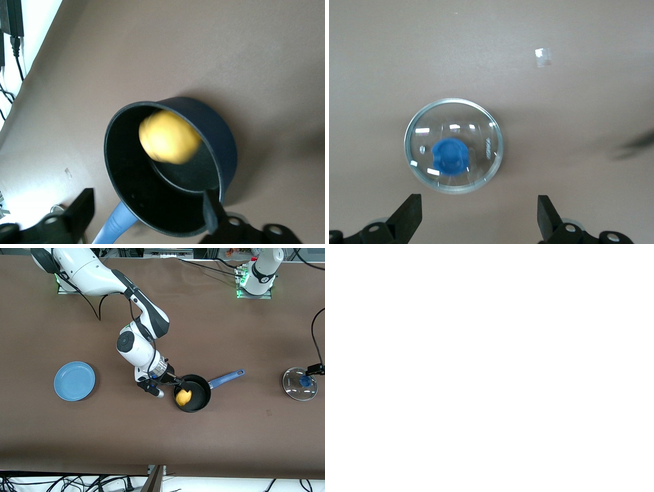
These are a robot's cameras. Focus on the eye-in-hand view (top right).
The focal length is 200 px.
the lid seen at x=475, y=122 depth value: 34.0 centimeters.
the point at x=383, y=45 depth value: 31.2 centimeters.
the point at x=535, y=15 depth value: 32.1 centimeters.
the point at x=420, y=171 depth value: 34.7 centimeters.
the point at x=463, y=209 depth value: 37.3 centimeters.
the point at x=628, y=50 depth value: 34.1 centimeters.
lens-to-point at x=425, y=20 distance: 31.0 centimeters.
